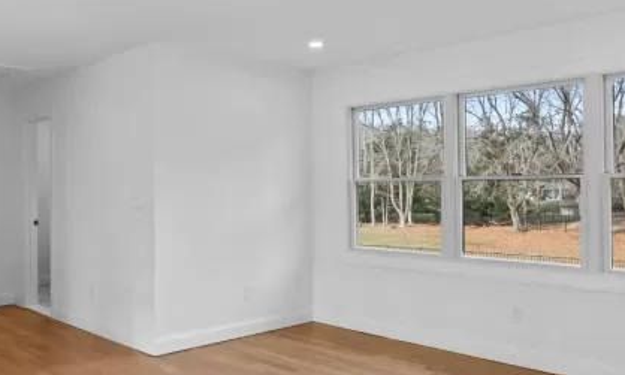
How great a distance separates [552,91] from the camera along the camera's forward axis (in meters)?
4.70

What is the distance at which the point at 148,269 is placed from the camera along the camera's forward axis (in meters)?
4.80

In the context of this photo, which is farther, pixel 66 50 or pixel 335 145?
pixel 335 145

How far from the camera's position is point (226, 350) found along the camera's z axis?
4.94 m

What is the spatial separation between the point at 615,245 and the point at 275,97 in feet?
9.87

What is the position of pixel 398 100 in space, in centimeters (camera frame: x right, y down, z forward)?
(74, -76, 547)

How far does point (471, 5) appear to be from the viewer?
4.00 metres

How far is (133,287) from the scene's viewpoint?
495 centimetres

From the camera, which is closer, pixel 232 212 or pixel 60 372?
pixel 60 372

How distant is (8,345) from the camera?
494 cm

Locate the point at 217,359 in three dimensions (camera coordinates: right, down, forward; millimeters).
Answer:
(-727, 1306, 4671)

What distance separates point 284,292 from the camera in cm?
579

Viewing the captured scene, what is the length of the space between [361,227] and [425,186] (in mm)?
778

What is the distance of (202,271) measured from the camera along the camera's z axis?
5.07 meters

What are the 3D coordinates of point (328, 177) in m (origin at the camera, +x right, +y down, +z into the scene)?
(0.14, -0.10, 5.97)

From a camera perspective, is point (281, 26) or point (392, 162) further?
point (392, 162)

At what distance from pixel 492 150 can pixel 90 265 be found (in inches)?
142

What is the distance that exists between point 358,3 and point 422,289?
2499 millimetres

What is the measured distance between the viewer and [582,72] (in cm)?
443

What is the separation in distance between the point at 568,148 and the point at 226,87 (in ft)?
8.97

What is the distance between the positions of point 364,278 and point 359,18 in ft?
8.02
